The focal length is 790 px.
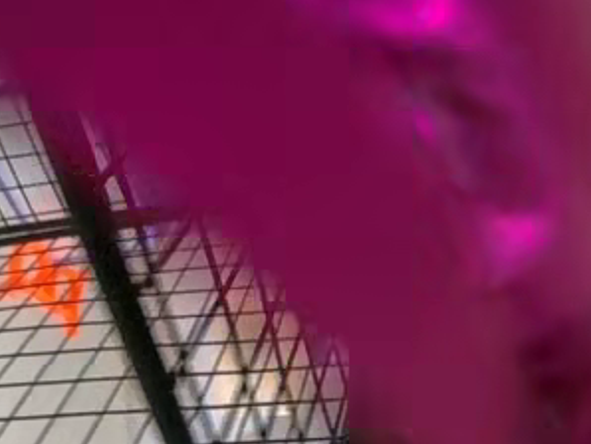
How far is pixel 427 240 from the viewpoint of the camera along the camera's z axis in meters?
0.07

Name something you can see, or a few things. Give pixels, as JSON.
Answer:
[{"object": "packet", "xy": [375, 24]}]

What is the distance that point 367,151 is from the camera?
0.07m

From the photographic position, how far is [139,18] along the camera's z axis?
0.07 metres

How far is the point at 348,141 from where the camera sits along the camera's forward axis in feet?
0.22

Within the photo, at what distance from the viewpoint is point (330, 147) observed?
68 mm

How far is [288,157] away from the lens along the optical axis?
69 millimetres
